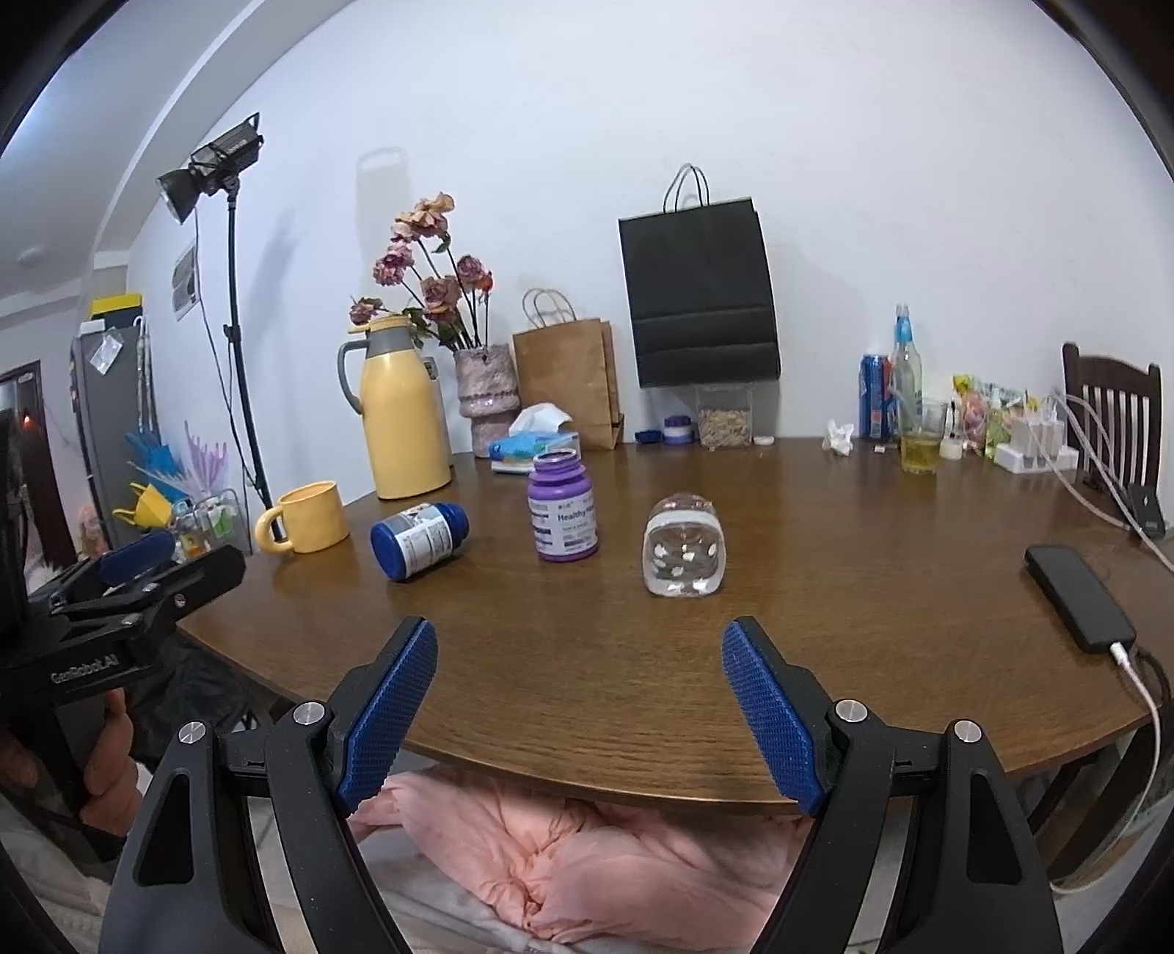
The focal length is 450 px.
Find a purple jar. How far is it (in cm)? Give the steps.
Position in the image: (560, 498)
Endpoints: (553, 451), (570, 561)
Size in pixels = √((570 - 553)² + (561 - 451)²) = 111 px
True size ≈ 10.5 cm
Distance = focal length × true size / size in pixels = 450 × 10.5 / 111 = 42.6 cm
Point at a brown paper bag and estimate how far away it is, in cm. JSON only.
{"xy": [564, 362], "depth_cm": 88.3}
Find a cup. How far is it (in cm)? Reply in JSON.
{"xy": [312, 511], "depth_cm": 52.2}
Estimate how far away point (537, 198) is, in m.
0.83
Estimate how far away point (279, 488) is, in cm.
143.0
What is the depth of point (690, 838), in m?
0.27
